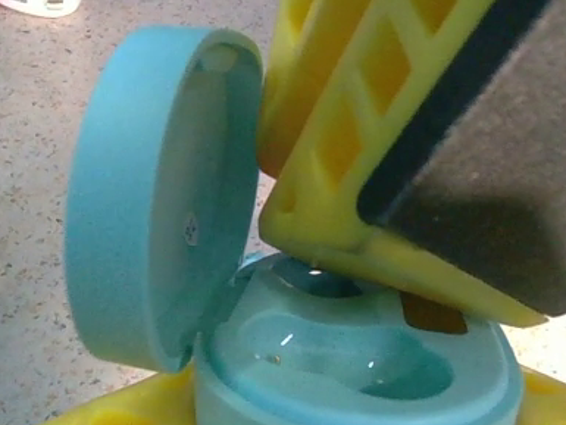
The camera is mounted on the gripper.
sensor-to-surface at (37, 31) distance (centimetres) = 38.0
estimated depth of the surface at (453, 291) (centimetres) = 6.3
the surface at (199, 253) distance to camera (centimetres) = 8.4
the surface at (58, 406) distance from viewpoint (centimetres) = 23.3
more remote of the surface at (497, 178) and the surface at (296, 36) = surface at (296, 36)
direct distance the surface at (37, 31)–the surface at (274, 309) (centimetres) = 36.6
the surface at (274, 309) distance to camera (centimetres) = 7.4
